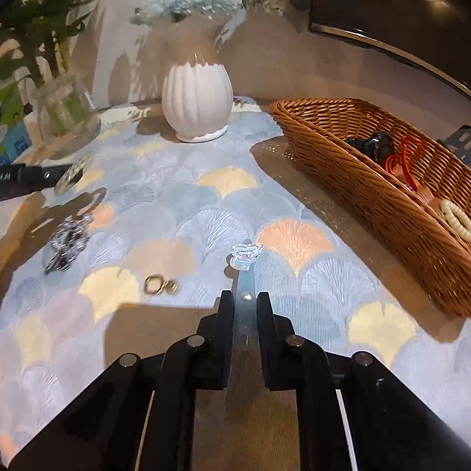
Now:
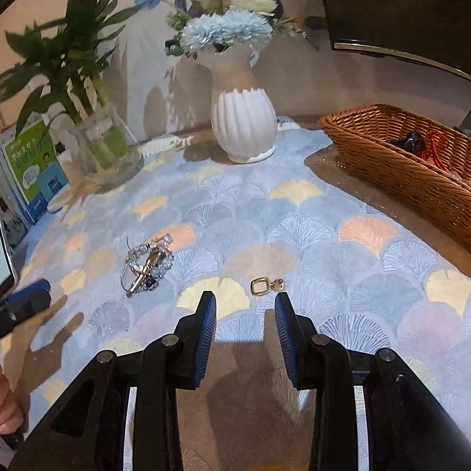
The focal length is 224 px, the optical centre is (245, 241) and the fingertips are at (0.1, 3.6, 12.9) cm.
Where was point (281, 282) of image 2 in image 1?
[174, 284]
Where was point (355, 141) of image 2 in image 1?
[302, 132]
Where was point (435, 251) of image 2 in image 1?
[376, 277]
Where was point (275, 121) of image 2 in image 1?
[231, 100]
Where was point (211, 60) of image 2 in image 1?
[167, 30]
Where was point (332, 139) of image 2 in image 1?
[281, 127]
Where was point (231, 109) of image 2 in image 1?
[179, 83]
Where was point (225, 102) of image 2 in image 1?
[175, 76]
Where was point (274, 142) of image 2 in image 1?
[227, 123]
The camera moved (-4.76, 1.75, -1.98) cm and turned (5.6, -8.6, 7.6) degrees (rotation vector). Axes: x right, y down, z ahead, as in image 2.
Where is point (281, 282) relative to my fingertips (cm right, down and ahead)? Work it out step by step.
In image 1: (174, 284)
Lens distortion: small
With the camera's turn undone = (174, 284) rotated by (-5.6, 8.6, -7.6) degrees = (216, 312)
Shift in x = 216 − 281 = -65 px
Pixels from centre = 216 − 245 = -29 px
Depth = (focal length × move right − pixels from centre × move ahead) ÷ shift = (224 × (-4.76) − (-29) × (-1.98)) ÷ (-65) = (-1066.24 − 57.42) ÷ (-65) = -1123.66 ÷ (-65) = 17.3 cm
Right of the camera = (x − centre x) × depth ÷ focal length = (281 − 245) × 17.3 ÷ 224 = 2.8 cm
Down from the camera = (y − centre y) × depth ÷ focal length = (282 − 241) × 17.3 ÷ 224 = 3.2 cm
From the fingertips = (right, down, depth) − fingertips = (2.8, 3.2, 17.3) − (0.1, 3.6, 12.9) = (2.7, -0.4, 4.4) cm
Is that point where the fingertips would close? no
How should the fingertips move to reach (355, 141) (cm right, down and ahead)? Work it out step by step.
In image 1: (302, 132)
Lens distortion: too large to triangulate
Estimated depth ≈ 18.1 cm
Right of the camera ≈ 10.6 cm
Down from the camera ≈ -9.6 cm
From the fingertips = (right, down, depth) − fingertips = (10.6, -9.6, 18.1) − (0.1, 3.6, 12.9) = (10.5, -13.2, 5.2) cm
Is that point where the fingertips would close? no
